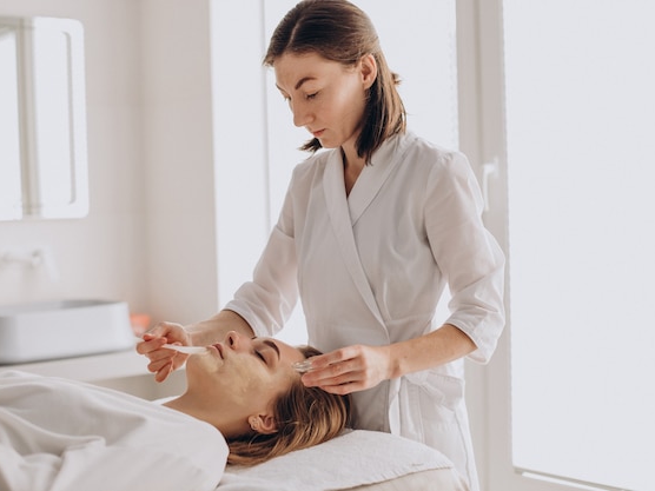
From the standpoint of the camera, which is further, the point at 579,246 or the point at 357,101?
the point at 579,246

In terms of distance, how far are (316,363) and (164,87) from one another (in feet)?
6.87

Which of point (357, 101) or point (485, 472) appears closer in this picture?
point (357, 101)

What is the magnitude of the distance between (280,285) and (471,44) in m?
0.85

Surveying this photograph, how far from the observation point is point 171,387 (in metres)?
3.07

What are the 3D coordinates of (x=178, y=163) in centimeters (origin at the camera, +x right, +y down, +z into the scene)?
(-54, -30, 325)

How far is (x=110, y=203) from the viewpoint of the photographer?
3416 millimetres

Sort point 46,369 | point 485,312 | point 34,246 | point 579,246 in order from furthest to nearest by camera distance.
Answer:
point 34,246 > point 46,369 > point 579,246 > point 485,312

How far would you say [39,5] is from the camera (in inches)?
128

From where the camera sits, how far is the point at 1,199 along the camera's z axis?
3.17m

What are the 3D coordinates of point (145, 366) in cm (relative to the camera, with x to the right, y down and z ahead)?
(-58, 39, 286)

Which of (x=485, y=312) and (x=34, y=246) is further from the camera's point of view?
(x=34, y=246)

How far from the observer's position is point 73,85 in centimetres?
332

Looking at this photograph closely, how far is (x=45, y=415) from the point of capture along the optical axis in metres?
1.50

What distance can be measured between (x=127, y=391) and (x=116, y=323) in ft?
0.84

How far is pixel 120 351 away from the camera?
9.82 feet

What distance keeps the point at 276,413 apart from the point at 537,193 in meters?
0.91

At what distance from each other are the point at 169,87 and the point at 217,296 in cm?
82

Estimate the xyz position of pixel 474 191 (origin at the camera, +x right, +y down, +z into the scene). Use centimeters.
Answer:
(27, -10, 167)

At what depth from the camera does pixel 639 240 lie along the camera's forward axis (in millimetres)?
1994

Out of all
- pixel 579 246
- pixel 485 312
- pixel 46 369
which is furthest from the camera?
pixel 46 369

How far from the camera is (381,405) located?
5.68 feet

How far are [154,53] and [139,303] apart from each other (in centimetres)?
96
